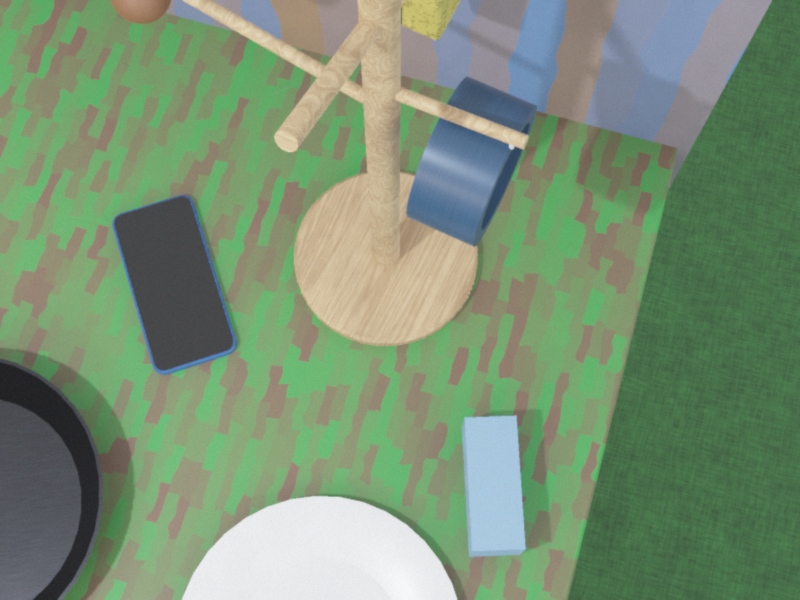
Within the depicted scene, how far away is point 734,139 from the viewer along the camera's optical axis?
2.071 meters

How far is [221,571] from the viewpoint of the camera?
993 millimetres

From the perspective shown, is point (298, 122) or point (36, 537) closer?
point (298, 122)

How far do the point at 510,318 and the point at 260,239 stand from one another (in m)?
0.228

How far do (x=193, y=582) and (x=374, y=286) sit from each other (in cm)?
28.4

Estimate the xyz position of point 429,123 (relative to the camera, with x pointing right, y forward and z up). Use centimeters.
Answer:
(2.6, 112.2, 15.9)

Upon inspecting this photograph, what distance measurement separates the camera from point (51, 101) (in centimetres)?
112.8

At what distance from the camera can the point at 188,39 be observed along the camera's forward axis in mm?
1146

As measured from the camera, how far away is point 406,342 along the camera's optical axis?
1054 millimetres

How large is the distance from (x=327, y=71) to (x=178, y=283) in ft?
1.515

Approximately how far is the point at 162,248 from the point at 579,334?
366 mm

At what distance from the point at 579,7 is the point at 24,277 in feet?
1.704

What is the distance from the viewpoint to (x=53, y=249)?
1.086 meters

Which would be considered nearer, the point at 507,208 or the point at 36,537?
the point at 36,537

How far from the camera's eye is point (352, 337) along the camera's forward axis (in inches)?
41.40

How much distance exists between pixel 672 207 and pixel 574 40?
108.6 centimetres

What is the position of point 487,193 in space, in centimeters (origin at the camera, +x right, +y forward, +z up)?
(5.4, 76.9, 6.6)

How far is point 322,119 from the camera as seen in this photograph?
3.684 feet

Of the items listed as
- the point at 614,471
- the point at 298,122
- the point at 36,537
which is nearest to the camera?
the point at 298,122

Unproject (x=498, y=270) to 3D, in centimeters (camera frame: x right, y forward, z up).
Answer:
(8.5, 108.1, 2.6)

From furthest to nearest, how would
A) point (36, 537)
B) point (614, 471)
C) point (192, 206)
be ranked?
1. point (614, 471)
2. point (192, 206)
3. point (36, 537)

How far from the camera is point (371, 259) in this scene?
3.507 ft

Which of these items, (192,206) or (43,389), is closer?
(43,389)
